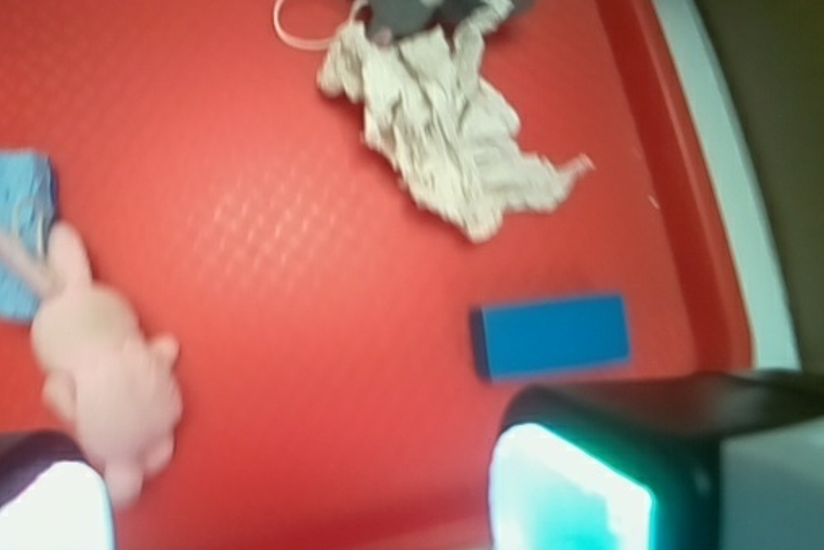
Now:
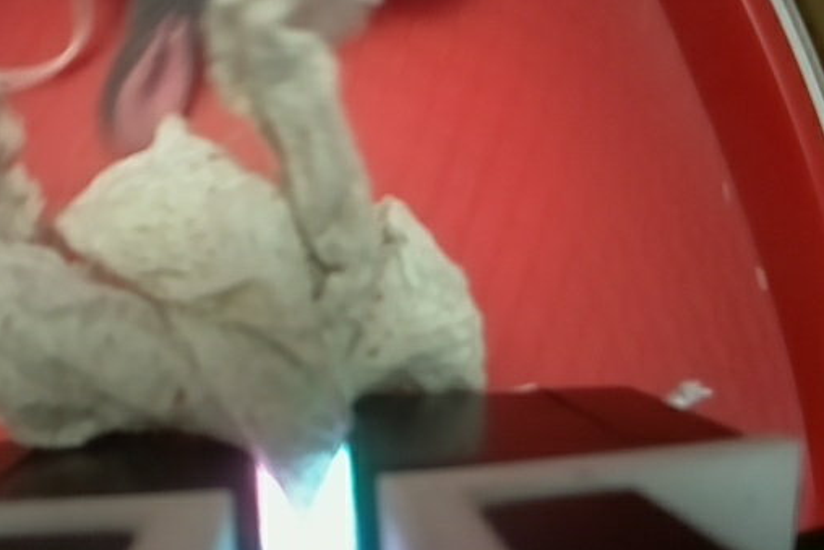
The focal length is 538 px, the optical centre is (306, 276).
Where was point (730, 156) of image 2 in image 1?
[645, 134]
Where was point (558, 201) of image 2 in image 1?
[547, 139]
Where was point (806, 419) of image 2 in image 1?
[684, 283]
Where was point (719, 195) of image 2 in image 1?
[636, 152]
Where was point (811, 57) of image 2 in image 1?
[726, 97]
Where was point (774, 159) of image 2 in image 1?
[666, 135]
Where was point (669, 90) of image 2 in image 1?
[614, 97]
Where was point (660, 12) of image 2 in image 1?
[617, 60]
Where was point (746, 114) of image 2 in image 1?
[653, 112]
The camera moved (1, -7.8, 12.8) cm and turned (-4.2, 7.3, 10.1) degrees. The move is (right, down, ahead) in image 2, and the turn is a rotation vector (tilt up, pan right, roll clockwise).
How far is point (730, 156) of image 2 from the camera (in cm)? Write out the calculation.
Same point in image 1: (645, 134)
Lens distortion: too large to triangulate
Estimated depth ≈ 11.7 cm
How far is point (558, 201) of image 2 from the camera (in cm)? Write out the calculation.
Same point in image 1: (547, 139)
Lens distortion: small
Corrected for the turn = (547, 139) rotated by (4.2, -7.3, -10.1) degrees = (444, 70)
Parallax in y = 70 - 201 = -131 px
Pixels from centre = 70 - 276 = -206 px
Depth = (focal length × move down - pixels from centre × move ahead) / parallax = (538 × (-7.8) - (-206) × 12.8) / (-131) = (-4196.4 - (-2636.8)) / (-131) = -1559.6 / (-131) = 11.9 cm
